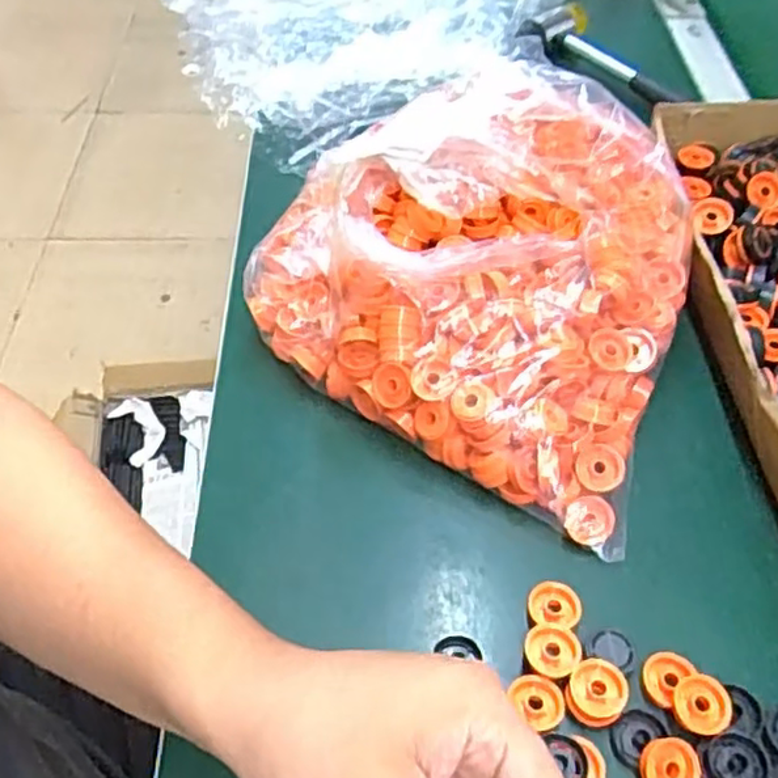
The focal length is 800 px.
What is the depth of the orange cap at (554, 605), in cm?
40.7
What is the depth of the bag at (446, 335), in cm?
49.1
